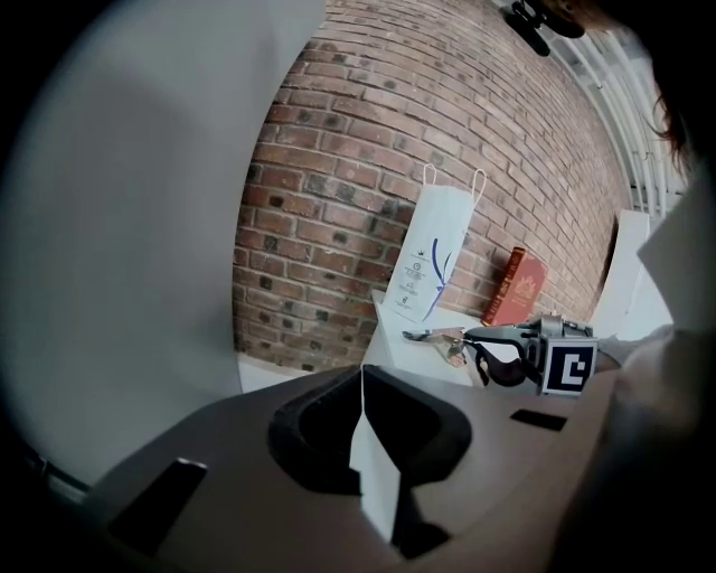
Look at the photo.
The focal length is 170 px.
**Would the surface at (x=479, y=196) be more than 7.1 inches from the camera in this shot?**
Yes

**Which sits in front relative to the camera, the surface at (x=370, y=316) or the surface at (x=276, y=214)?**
surface at (x=276, y=214)

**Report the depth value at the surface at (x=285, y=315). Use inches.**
19.2

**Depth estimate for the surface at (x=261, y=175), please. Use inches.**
13.9

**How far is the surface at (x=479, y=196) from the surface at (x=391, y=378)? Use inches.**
21.6

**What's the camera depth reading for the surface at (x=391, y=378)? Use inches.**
3.3

